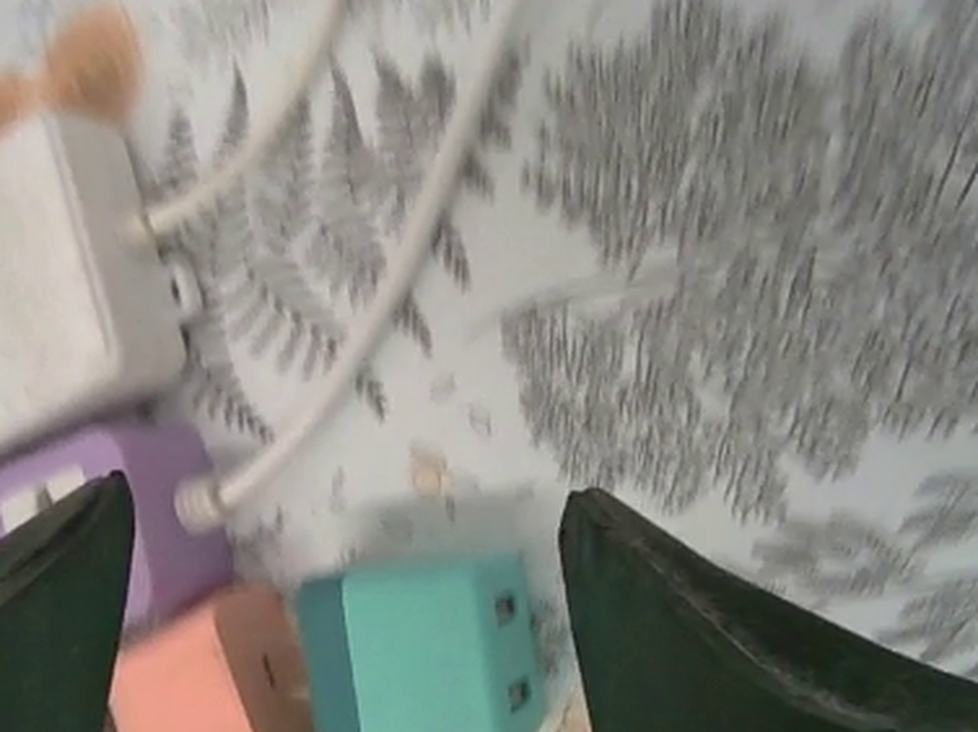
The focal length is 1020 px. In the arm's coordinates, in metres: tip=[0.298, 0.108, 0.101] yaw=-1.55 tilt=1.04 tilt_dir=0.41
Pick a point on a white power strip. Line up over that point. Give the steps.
White power strip: pixel (3, 317)
Spot straight below the gripper: (566, 486)
Offset right in the image ≈ -0.144 m
Offset up in the image ≈ 0.042 m
Image right, in the arm's axes = (cos(yaw), sin(yaw)) = (cos(-1.55), sin(-1.55)) = (0.021, -1.000)
Image up, in the arm's axes = (-sin(yaw), cos(yaw)) = (1.000, 0.021)
Move = offset right * image right + offset up * image up = -0.144 * (0.021, -1.000) + 0.042 * (1.000, 0.021) = (0.039, 0.145) m
Target = tip + move = (0.298, 0.108) + (0.039, 0.145) = (0.337, 0.253) m
Length of the move = sqrt(0.039^2 + 0.145^2) = 0.150 m
Lined up before moving (within 0.02 m)? 0.150 >= 0.02, so no
